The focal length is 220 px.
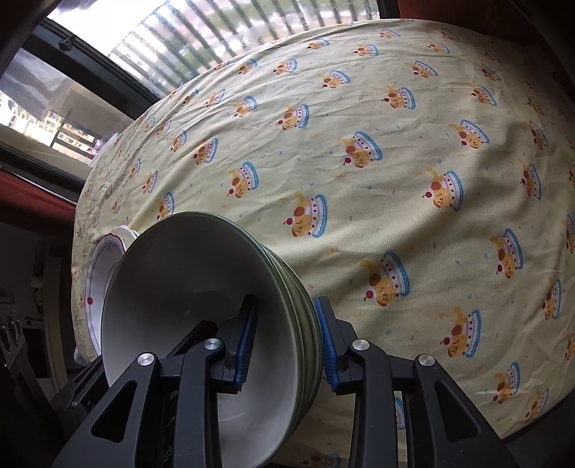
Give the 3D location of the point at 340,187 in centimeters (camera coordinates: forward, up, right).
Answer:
(17.6, 5.0, 4.6)

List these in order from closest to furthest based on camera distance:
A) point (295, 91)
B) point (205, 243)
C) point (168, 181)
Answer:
point (205, 243) < point (295, 91) < point (168, 181)

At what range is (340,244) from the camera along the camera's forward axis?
0.538 feet

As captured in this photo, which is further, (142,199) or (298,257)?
(142,199)

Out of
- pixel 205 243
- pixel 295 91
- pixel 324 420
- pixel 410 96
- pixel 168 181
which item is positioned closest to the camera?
pixel 205 243

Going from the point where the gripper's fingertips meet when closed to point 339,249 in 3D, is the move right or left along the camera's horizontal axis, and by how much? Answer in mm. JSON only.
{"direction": "right", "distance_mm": 39}

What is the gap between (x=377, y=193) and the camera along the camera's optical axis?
0.163 m

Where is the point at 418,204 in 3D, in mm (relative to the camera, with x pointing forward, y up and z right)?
(148, 33, 103)

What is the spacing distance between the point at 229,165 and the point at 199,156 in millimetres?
59

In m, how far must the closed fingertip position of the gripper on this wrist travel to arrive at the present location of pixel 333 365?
0.060

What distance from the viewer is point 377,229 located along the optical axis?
0.157 metres

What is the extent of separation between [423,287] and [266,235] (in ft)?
0.448

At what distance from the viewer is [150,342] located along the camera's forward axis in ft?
0.390

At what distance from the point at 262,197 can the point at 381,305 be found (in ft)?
0.457

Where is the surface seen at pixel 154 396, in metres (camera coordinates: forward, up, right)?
(0.054, -0.052, -0.045)

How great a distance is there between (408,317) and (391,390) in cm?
10.4

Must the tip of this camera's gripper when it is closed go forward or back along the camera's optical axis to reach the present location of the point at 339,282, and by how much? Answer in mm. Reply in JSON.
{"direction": "forward", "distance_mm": 31}

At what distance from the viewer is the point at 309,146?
195mm

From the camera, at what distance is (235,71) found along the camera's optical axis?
0.276 m

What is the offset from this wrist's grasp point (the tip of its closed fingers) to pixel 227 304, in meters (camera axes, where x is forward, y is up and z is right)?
(0.003, 0.001, -0.037)

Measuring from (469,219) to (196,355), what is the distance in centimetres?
19.9

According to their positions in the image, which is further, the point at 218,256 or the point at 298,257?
the point at 298,257

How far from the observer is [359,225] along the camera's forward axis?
0.164 m

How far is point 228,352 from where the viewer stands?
0.073 meters

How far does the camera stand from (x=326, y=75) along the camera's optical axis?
0.210 m

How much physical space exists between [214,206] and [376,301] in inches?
7.11

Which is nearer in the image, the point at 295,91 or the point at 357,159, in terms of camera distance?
the point at 357,159
